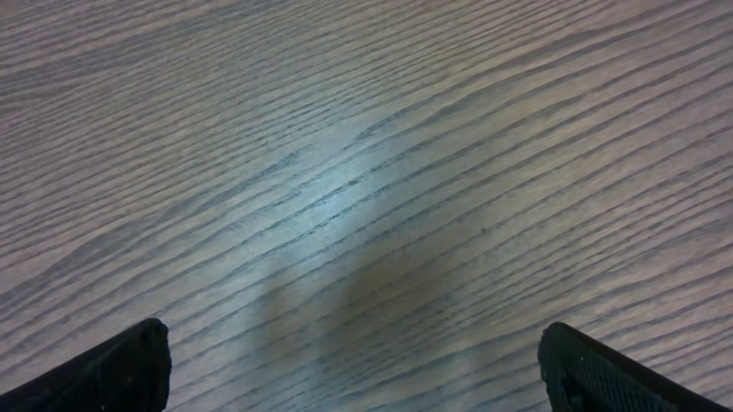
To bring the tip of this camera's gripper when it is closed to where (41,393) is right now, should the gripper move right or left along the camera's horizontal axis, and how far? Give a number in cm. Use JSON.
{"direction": "left", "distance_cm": 5.1}

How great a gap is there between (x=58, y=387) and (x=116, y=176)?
157 mm

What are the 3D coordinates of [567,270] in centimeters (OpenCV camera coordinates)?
(10.2, 3.3, 18.5)

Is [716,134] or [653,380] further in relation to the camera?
[716,134]

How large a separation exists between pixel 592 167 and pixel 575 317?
0.252 ft

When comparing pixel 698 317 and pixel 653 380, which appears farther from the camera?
pixel 698 317

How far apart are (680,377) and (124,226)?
28.7 centimetres

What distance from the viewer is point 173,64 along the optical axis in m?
0.20

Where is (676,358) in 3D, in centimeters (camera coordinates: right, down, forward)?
(15.4, 7.6, 18.1)

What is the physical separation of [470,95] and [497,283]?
0.320 feet

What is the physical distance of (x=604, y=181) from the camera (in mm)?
190

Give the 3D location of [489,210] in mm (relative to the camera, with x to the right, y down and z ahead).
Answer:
(64, 3, 188)

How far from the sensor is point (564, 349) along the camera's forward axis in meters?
0.08

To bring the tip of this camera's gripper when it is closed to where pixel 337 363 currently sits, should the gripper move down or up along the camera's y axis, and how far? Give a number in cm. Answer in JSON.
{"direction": "down", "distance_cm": 4.3}

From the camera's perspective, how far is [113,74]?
19.6cm

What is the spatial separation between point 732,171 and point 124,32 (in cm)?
32.8

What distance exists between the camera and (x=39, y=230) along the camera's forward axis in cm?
18.8

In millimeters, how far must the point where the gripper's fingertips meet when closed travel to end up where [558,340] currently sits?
47

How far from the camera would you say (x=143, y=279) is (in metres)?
0.19

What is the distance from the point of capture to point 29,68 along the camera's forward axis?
19.6 cm

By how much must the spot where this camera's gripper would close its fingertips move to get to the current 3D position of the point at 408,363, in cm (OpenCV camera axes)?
(2.2, 4.3, 8.7)

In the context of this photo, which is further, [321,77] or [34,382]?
[321,77]

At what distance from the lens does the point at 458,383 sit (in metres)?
0.18

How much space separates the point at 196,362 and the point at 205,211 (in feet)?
0.24

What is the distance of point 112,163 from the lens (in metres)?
0.19
